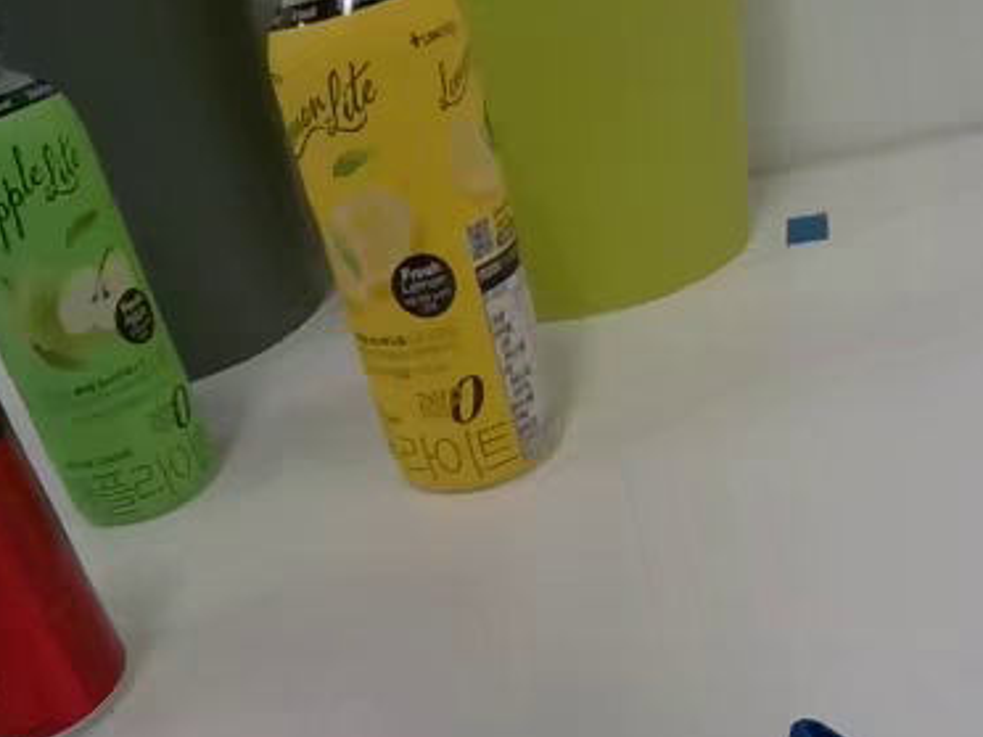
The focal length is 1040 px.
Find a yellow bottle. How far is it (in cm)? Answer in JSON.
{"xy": [376, 85], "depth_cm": 30.3}
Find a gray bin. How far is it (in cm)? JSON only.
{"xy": [151, 17], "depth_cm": 46.6}
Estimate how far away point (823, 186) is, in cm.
54.8
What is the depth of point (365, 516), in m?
0.379
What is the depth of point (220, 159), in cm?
51.3
